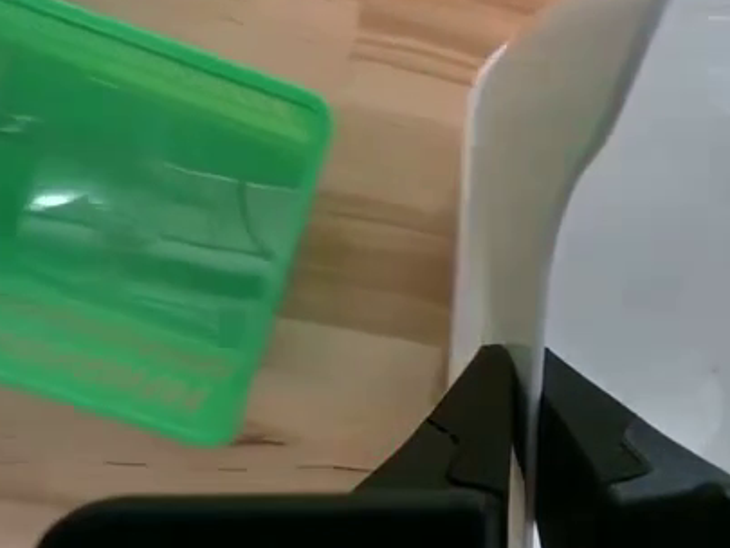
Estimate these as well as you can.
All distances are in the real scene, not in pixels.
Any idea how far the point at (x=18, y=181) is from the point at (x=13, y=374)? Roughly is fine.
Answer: 9 centimetres
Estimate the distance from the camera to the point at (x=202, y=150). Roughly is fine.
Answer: 24 centimetres
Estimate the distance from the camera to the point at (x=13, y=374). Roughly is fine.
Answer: 20 centimetres
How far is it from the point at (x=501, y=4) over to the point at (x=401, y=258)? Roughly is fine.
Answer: 11 centimetres
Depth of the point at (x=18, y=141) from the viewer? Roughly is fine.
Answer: 25 centimetres
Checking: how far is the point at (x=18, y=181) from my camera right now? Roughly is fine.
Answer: 25 centimetres
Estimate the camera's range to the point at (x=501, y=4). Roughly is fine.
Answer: 22 centimetres
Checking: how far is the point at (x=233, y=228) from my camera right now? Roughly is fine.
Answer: 24 centimetres
